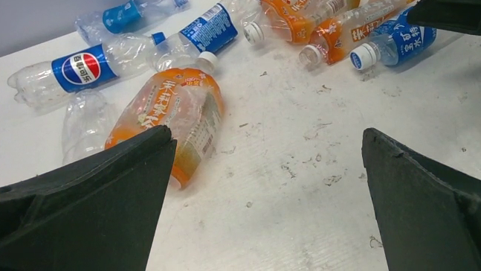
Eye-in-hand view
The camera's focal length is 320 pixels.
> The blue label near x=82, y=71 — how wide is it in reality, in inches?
roughly 3.0 in
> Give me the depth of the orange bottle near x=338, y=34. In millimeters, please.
roughly 452 mm
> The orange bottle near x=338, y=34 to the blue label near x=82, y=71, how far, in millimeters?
roughly 385 mm
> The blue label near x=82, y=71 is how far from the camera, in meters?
roughly 0.484 m
